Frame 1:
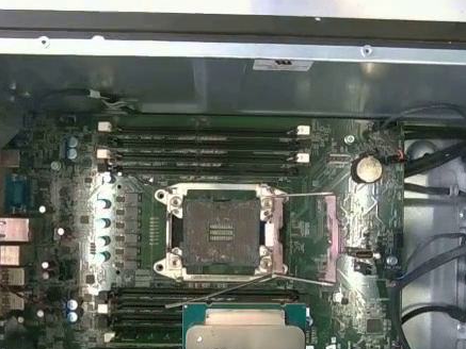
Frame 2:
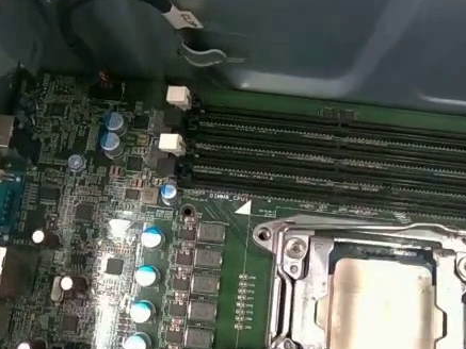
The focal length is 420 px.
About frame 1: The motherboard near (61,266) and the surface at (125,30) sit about 20.8 cm from each other.
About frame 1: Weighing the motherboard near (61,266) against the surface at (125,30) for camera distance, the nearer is the surface at (125,30).
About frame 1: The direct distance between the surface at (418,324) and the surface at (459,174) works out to 13.1 cm.
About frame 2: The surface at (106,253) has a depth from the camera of 17.1 cm.
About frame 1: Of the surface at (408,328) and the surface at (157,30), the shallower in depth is the surface at (157,30).
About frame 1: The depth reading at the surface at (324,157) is 33.7 cm.
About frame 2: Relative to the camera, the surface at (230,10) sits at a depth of 14.9 cm.
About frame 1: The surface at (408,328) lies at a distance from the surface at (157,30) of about 30.5 cm.
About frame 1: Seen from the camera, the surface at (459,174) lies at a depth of 35.9 cm.
